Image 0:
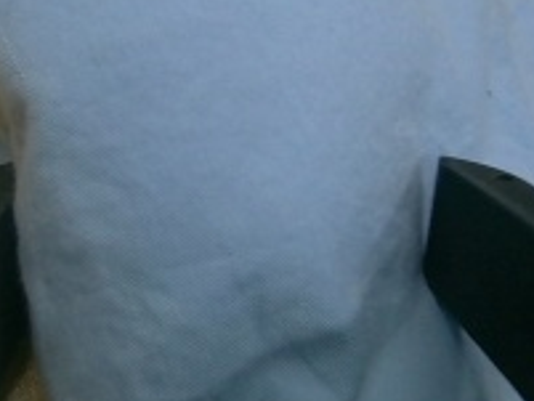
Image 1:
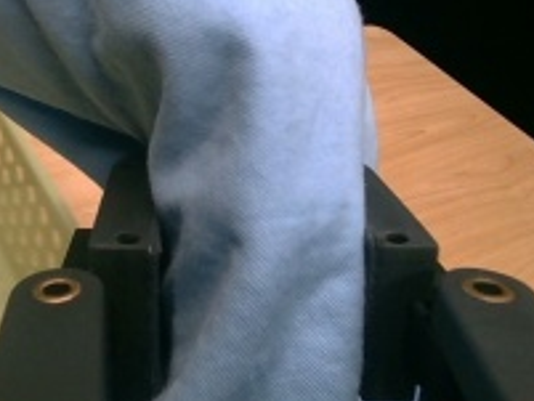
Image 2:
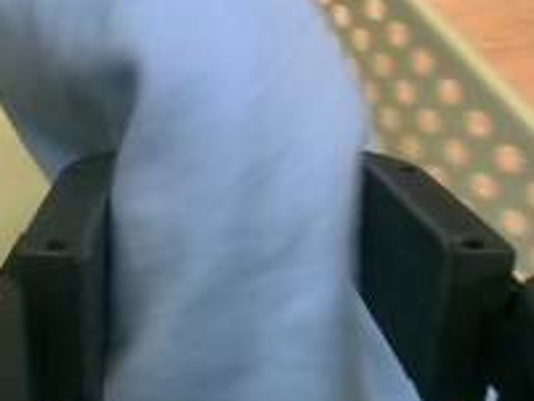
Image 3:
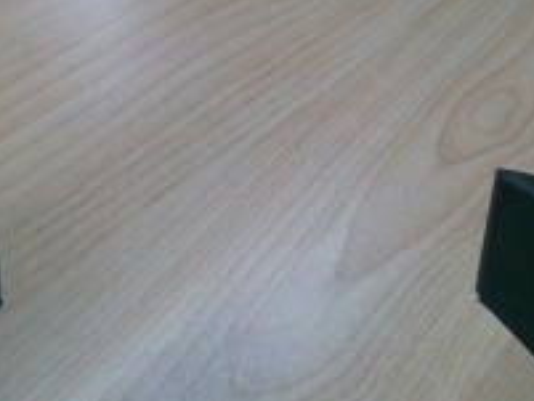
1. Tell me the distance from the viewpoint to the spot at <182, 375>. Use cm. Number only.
14.5
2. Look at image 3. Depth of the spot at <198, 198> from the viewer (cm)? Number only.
17.6
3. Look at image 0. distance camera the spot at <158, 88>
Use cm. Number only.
7.3
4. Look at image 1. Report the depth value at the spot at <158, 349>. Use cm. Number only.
8.1
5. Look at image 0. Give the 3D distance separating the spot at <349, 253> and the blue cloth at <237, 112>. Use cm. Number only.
2.6
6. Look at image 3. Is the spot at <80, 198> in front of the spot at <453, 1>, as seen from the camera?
Yep.
